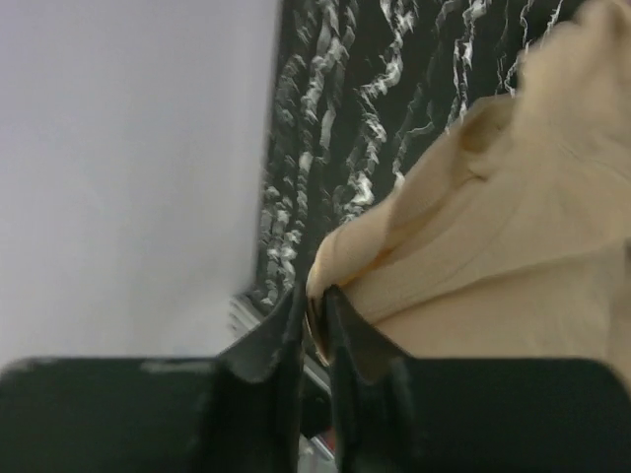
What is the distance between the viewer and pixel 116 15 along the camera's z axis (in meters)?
0.501

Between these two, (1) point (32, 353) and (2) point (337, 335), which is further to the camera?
(1) point (32, 353)

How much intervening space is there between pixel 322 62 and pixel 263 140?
180 mm

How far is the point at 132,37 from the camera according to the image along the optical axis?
0.522m

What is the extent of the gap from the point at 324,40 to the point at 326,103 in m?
0.082

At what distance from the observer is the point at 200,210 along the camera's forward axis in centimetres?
69.3

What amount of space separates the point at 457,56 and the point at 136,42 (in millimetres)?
426

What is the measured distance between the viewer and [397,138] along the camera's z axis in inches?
17.88

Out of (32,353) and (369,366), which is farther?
(32,353)

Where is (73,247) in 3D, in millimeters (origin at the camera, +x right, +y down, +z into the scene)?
(-371, 11, 577)

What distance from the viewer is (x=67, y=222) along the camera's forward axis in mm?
558

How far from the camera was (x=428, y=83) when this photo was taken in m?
0.415

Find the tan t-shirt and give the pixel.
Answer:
[513, 246]

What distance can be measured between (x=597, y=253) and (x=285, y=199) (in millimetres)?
478

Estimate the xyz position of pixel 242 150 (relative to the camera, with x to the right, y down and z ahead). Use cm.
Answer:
(-14.0, -16.4, 70.0)

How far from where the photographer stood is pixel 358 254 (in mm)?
147

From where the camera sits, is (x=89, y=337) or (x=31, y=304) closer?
(x=31, y=304)

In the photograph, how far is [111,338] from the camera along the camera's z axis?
2.227 feet
